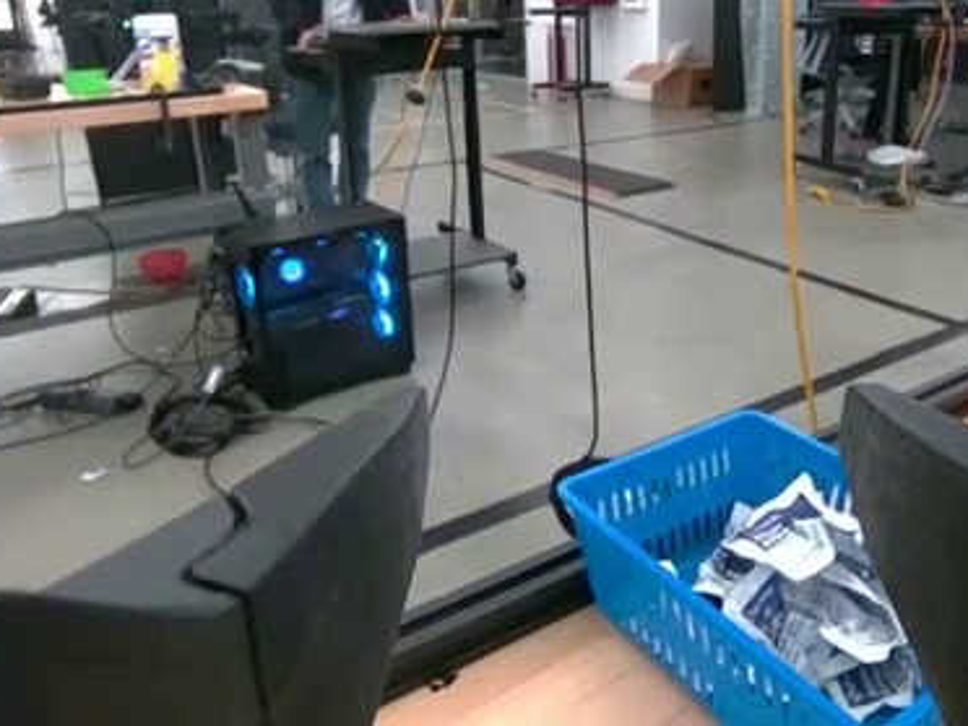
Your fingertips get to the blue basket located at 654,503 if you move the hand 31 millimetres right, 158 millimetres down and 201 millimetres forward.
